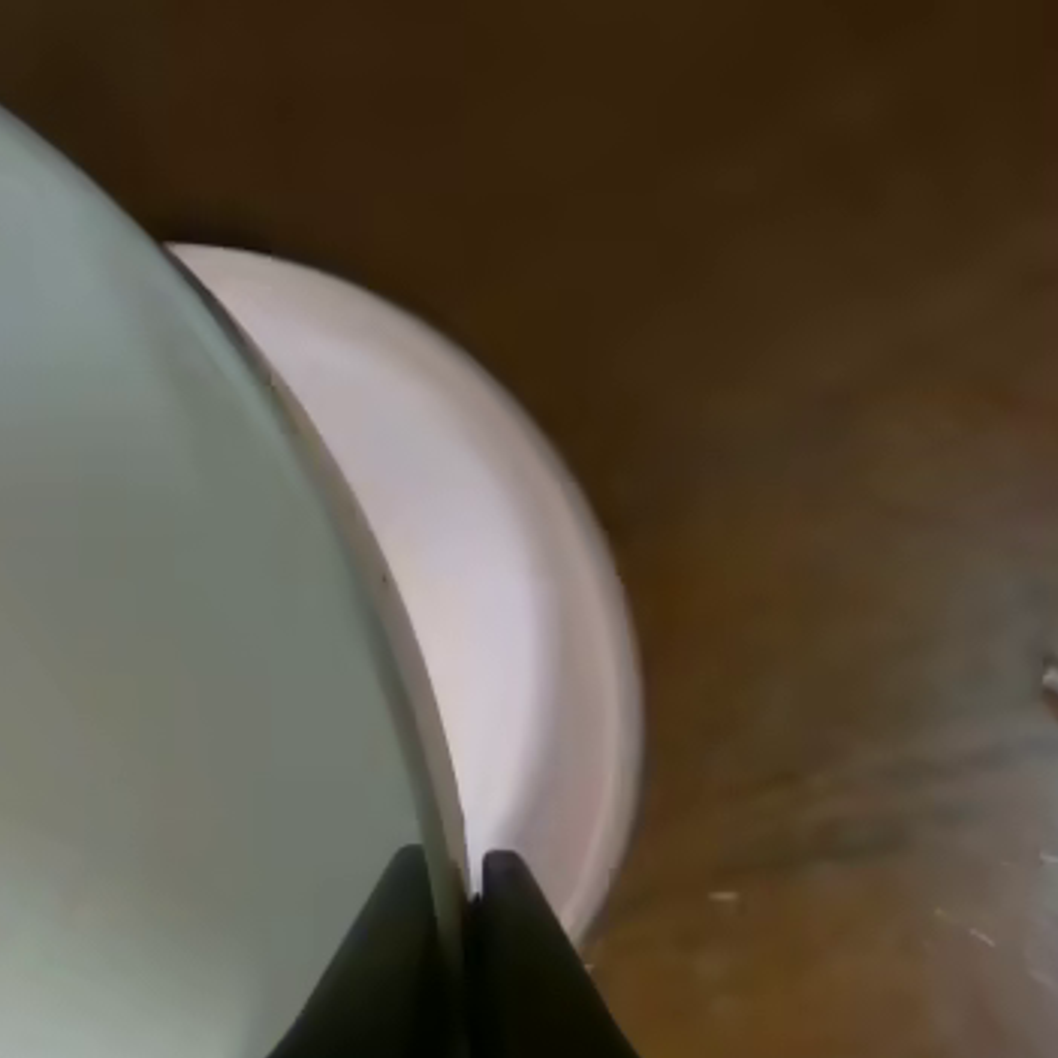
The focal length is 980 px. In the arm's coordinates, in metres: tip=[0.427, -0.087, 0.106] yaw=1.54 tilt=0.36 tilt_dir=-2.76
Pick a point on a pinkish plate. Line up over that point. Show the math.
Pinkish plate: pixel (525, 664)
Going straight down, the gripper lands at: (538, 650)
Offset right in the picture ≈ -0.003 m
Offset up in the picture ≈ -0.004 m
Picture right, in the arm's axes = (cos(yaw), sin(yaw)) = (cos(1.54), sin(1.54)) = (0.031, 1.000)
Picture up, in the arm's axes = (-sin(yaw), cos(yaw)) = (-1.000, 0.031)
Move = offset right * picture right + offset up * picture up = -0.003 * (0.031, 1.000) + (-0.004) * (-1.000, 0.031) = (0.004, -0.003) m
New position = tip + move = (0.427, -0.087) + (0.004, -0.003) = (0.431, -0.090) m
Length of the move = sqrt(0.004^2 + (-0.003)^2) = 0.005 m
Lined up to begin with (within 0.02 m)? 0.005 < 0.02, so yes
